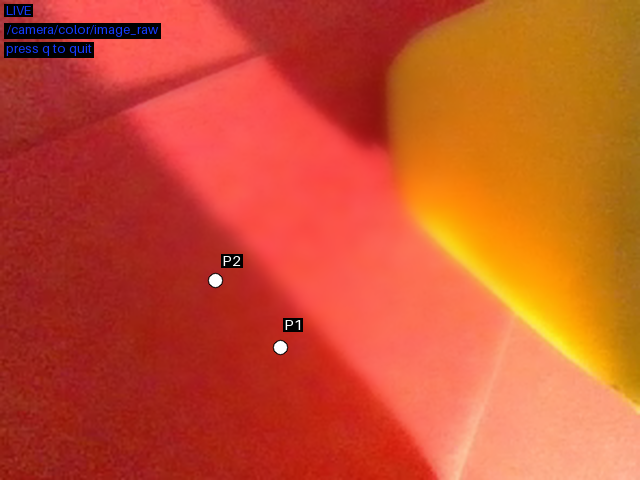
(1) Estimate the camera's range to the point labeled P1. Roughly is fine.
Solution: 8cm
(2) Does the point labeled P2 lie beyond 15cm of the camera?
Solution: no
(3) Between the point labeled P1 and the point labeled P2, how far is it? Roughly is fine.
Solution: 1cm
